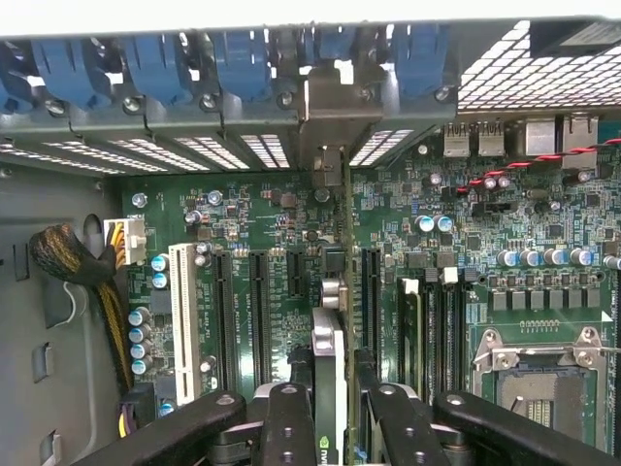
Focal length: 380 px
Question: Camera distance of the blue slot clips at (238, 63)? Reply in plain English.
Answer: The range from the camera to the blue slot clips at (238, 63) is 8.5 cm.

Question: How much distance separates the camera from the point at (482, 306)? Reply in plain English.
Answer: The point at (482, 306) sits 21.1 cm from the camera.

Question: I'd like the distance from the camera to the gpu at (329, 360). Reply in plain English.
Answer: The camera sees the gpu at (329, 360) at a depth of 13.1 cm.

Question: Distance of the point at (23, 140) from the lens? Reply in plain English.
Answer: From the look of it, the point at (23, 140) is 10.9 cm from the camera.

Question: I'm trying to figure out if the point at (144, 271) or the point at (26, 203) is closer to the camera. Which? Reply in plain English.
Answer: Of the point at (144, 271) and the point at (26, 203), the one in front from the camera's view is the point at (26, 203).

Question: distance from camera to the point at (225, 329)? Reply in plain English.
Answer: The camera sees the point at (225, 329) at a depth of 21.1 cm.

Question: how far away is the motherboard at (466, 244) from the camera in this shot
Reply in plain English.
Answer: The motherboard at (466, 244) sits 20.9 cm from the camera.

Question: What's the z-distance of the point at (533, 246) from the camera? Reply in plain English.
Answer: Looking through the camera, the point at (533, 246) is about 21.0 cm away.

